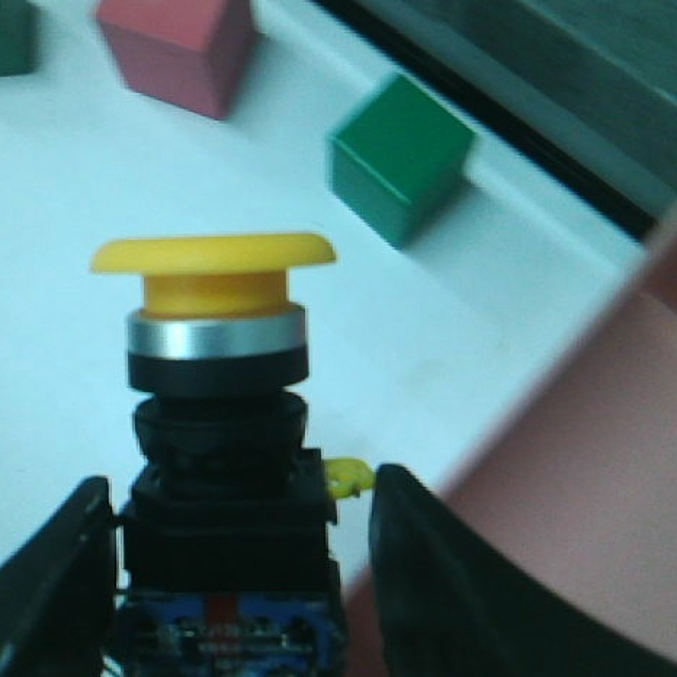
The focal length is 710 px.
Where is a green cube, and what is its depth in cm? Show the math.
Location: (398, 151)
Opposite edges: (352, 207), (443, 108)
Size in pixels = √((443 − 352)² + (207 − 108)²) = 134 px
Real size ≈ 5.8 cm
Depth = focal length × real size ÷ size in pixels = 710 × 5.8 ÷ 134 = 30.7 cm
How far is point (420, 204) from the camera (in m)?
0.305
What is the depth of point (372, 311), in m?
0.331
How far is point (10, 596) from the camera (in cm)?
7.8
